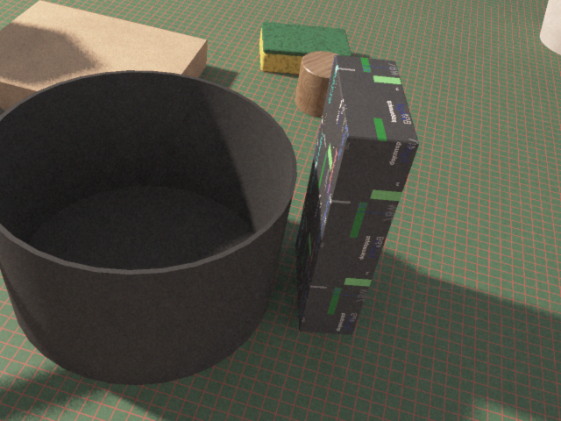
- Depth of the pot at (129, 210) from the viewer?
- 50.9 cm.
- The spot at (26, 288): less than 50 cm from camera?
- Yes.
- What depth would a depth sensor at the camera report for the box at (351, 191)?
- 35.3 cm.
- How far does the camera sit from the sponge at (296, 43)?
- 69.6 cm.
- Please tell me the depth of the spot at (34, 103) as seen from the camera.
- 42.4 cm.
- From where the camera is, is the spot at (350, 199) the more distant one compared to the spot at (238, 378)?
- No.
